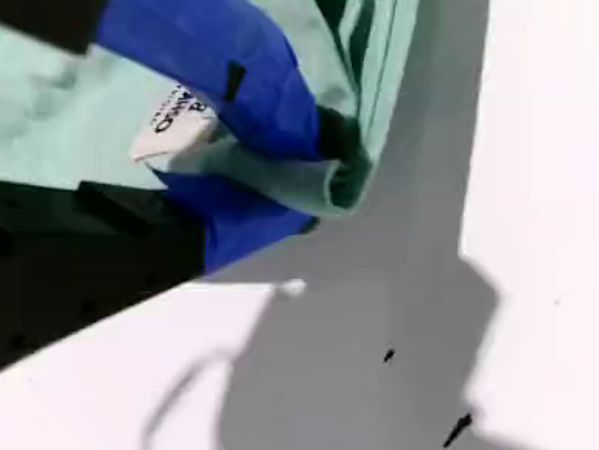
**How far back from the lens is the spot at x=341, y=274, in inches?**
5.5

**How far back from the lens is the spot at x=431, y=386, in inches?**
4.9

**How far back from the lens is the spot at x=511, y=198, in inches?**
4.5

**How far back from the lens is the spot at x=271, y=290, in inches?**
5.9

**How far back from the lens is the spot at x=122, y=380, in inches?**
7.1

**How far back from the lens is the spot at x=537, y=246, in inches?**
4.4

